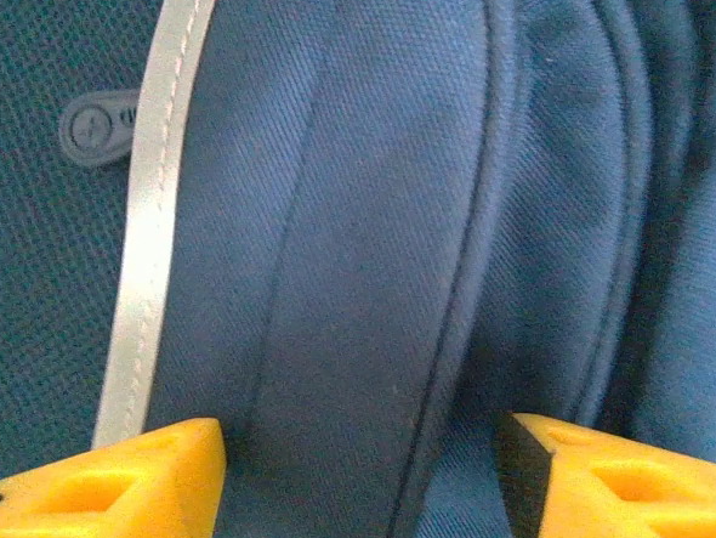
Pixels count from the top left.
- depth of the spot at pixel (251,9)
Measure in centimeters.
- 8.2 centimeters
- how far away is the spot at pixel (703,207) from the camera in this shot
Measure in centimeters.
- 8.3 centimeters
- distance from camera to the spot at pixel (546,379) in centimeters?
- 9.2 centimeters
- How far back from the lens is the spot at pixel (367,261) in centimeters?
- 8.3 centimeters
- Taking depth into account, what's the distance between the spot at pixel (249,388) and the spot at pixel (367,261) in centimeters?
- 3.3 centimeters
